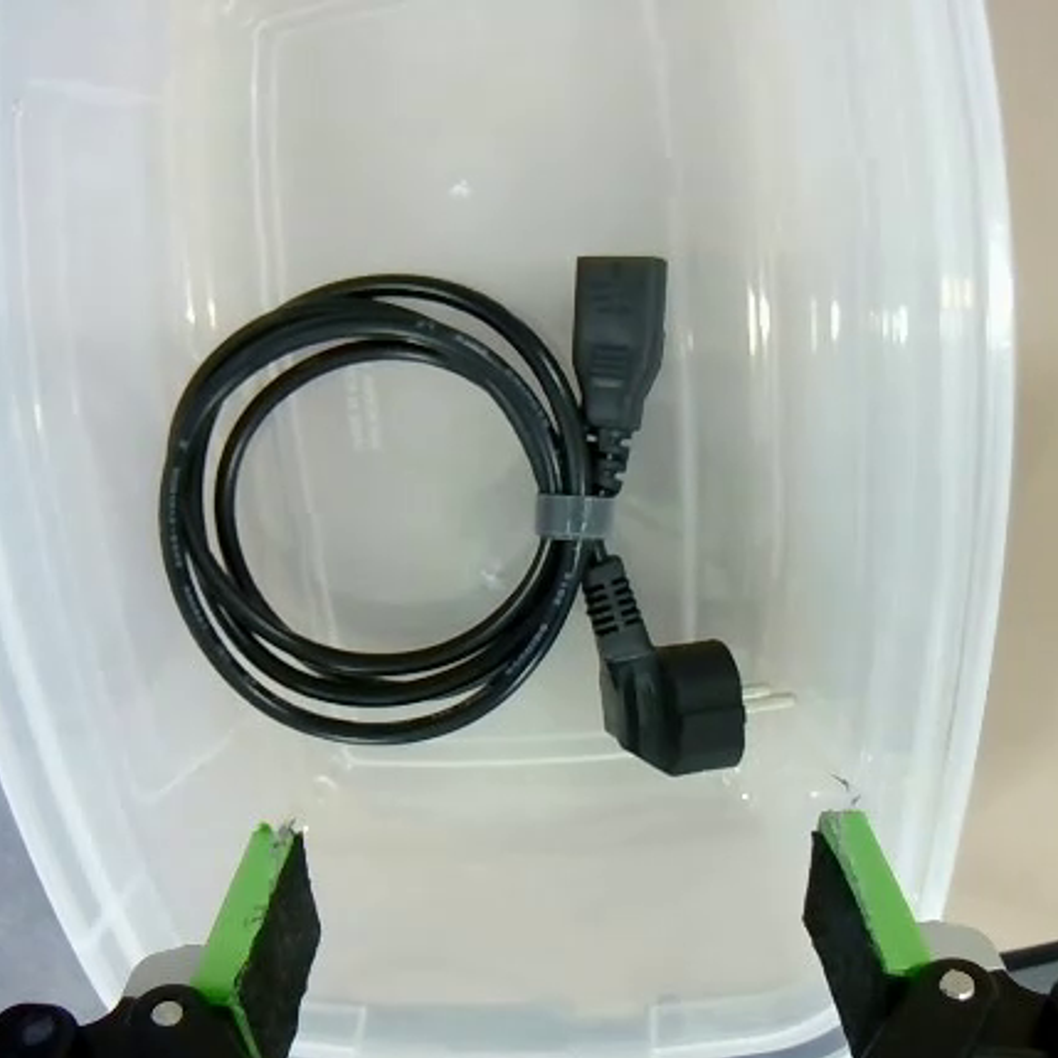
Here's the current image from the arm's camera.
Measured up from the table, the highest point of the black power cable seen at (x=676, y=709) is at 4.8 cm.
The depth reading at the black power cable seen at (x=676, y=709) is 23.4 cm.
